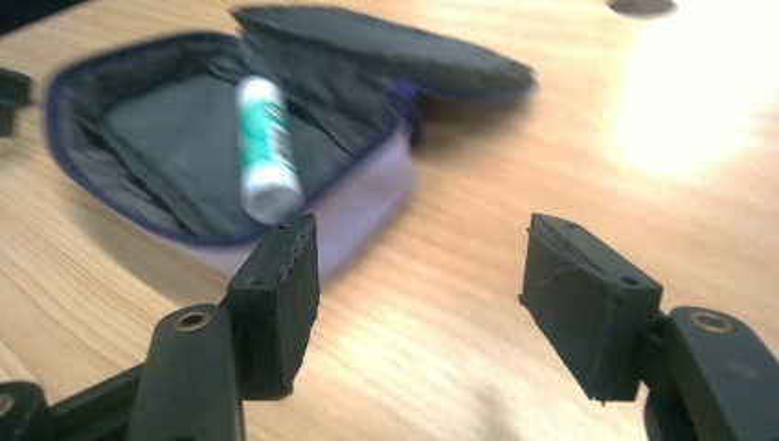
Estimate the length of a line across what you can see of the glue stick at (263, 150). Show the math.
True size: about 2.4 cm
Endpoints: (241, 151), (291, 149)
Apparent size = sqrt((291 - 241)^2 + (151 - 149)^2) = 50 px
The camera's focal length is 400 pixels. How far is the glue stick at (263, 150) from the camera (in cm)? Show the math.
Distance from the camera = focal length * true size / apparent size = 400 * 2.4 / 50 = 19.2 cm
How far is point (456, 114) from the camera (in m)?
0.246
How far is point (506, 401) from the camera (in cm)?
13.6
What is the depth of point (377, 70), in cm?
21.1
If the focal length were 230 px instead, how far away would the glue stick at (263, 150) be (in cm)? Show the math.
Distance from the camera = focal length * true size / apparent size = 230 * 2.4 / 50 = 11.0 cm
